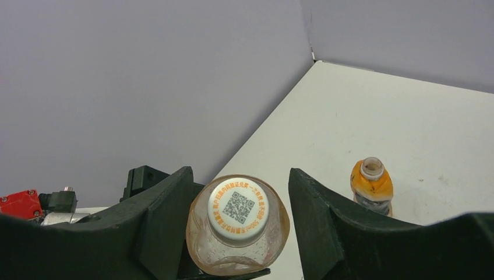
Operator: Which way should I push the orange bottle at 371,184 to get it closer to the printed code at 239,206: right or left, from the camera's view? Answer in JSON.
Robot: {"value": "left"}
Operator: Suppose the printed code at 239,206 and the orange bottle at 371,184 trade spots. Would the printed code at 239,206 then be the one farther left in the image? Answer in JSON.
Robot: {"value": "no"}
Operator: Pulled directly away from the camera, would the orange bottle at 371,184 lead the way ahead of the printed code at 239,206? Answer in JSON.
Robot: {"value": "yes"}
